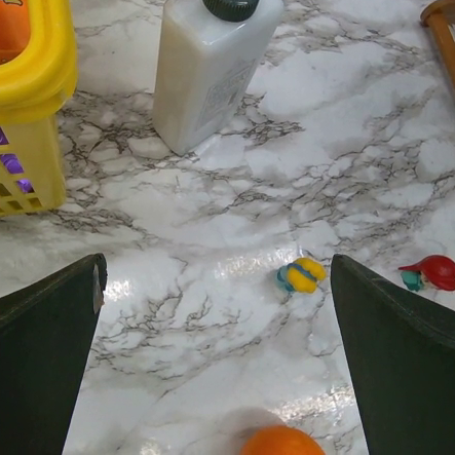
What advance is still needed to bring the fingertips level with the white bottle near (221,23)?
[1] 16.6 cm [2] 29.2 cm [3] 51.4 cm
[1] 16.6 cm

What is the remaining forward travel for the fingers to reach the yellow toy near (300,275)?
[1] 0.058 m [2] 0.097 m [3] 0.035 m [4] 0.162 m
[2] 0.097 m

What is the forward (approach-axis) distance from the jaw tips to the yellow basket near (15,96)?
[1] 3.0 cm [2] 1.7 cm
[1] 3.0 cm

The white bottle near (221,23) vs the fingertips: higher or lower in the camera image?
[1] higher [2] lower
[1] higher

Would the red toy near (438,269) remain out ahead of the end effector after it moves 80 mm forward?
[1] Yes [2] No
[1] Yes

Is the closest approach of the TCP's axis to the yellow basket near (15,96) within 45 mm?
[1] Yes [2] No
[2] No

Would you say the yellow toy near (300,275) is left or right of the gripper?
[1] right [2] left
[1] right

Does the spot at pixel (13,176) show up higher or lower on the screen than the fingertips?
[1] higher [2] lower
[1] higher

